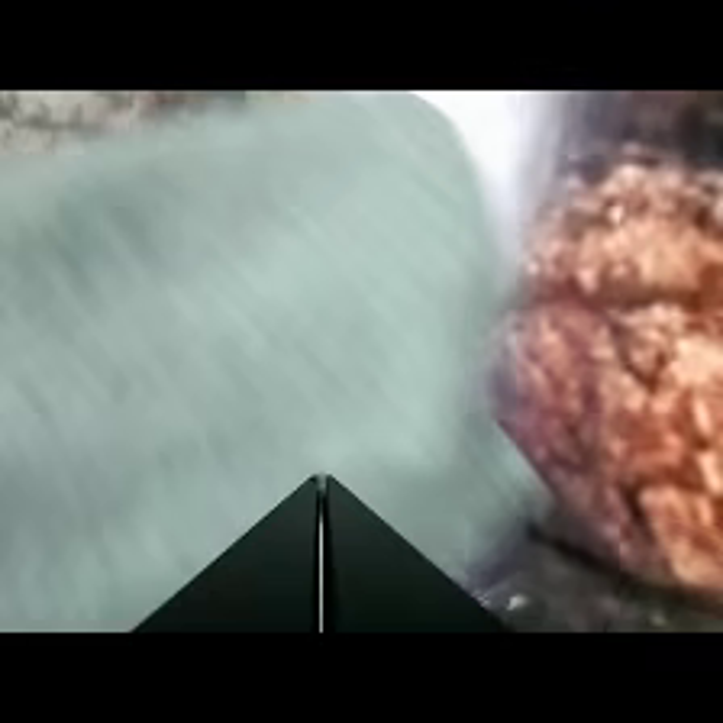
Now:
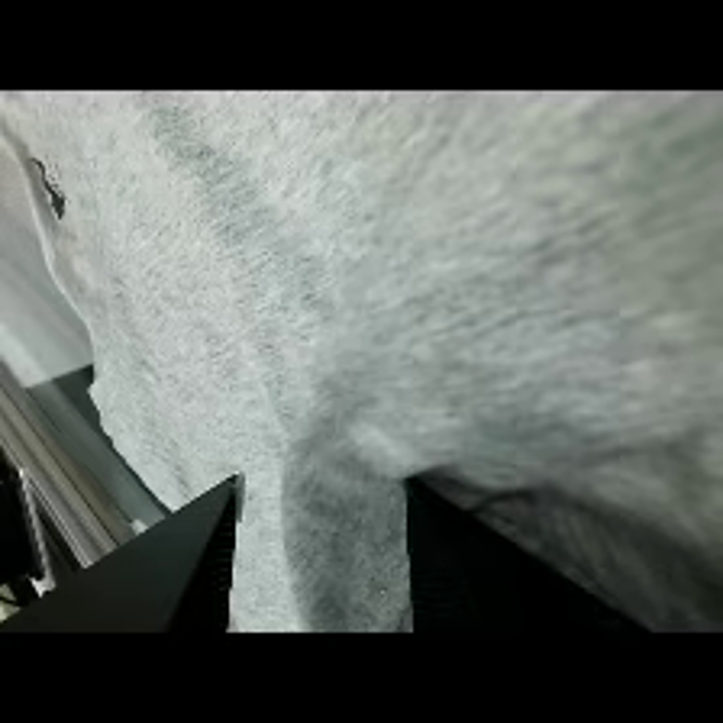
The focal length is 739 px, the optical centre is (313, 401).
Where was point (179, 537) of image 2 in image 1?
on the gripper
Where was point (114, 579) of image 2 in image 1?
on the gripper
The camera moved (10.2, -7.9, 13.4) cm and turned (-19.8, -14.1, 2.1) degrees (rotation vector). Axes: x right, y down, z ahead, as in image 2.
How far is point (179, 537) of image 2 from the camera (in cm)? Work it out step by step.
In image 1: it moves with the camera, so can't triangulate
Depth ~ 16.1 cm
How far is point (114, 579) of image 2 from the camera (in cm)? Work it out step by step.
In image 1: it moves with the camera, so can't triangulate
Depth ~ 14.2 cm
